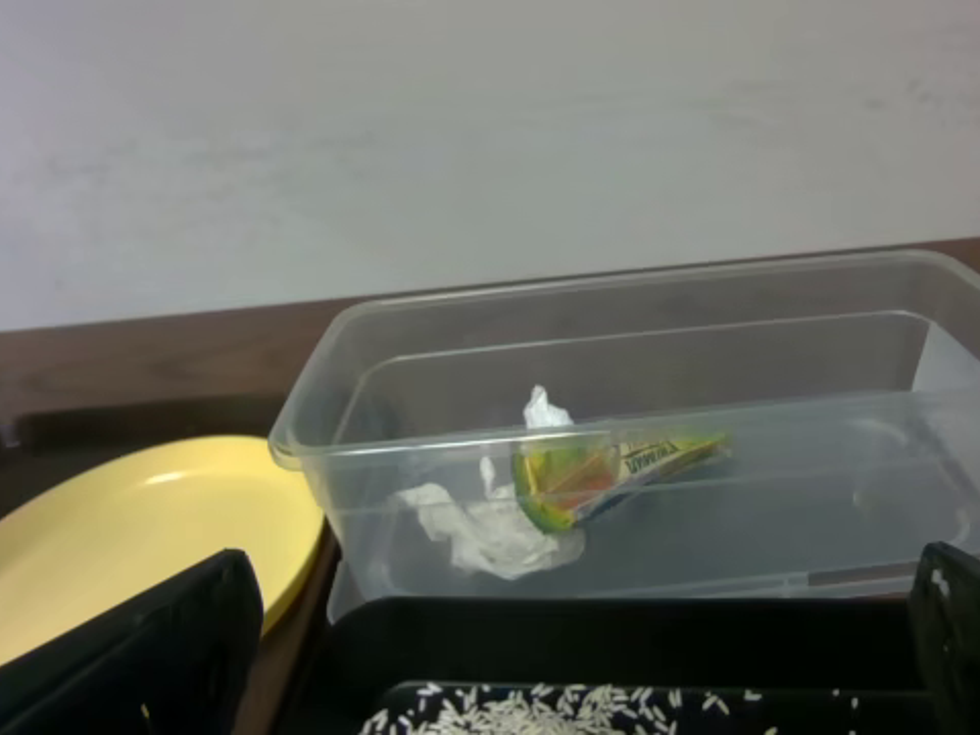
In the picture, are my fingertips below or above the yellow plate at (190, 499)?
Below.

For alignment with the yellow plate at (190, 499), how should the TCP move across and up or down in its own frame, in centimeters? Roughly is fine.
Left 22 cm and down 16 cm.

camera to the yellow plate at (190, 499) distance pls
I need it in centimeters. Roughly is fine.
Approximately 38 cm.

